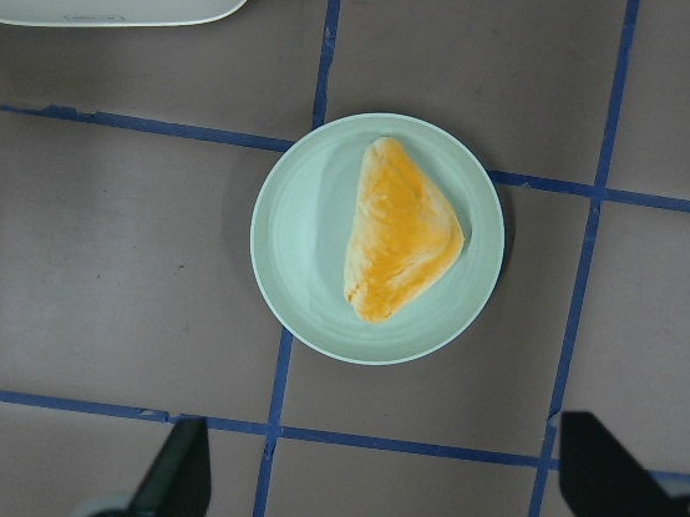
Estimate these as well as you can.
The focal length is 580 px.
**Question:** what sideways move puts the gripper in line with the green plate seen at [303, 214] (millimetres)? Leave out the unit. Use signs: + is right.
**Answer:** -41

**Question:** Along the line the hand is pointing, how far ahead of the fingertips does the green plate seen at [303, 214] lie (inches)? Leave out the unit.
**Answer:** 12

